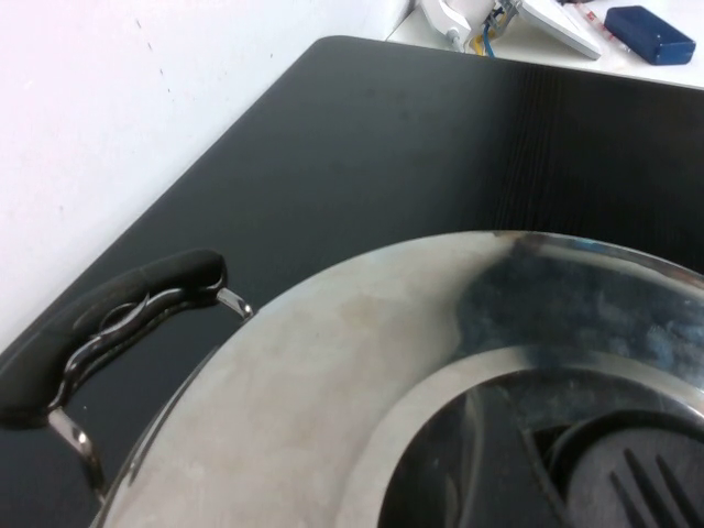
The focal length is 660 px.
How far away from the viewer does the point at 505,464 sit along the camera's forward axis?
0.08 meters

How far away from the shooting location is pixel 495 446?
89 mm

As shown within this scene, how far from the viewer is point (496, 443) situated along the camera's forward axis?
9.0cm

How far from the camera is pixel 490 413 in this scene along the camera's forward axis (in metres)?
0.10

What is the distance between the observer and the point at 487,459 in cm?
8.6

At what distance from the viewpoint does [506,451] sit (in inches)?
3.45

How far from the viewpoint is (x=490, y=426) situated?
9.5 centimetres
